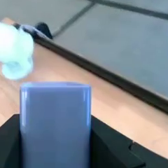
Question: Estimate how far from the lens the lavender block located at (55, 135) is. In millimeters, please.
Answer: 83

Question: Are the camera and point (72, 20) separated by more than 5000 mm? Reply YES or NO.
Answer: NO

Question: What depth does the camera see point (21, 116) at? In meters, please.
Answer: 0.082

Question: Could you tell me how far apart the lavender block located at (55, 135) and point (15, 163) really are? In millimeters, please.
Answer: 18

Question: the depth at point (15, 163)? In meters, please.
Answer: 0.074

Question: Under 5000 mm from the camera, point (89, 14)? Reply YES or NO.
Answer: YES

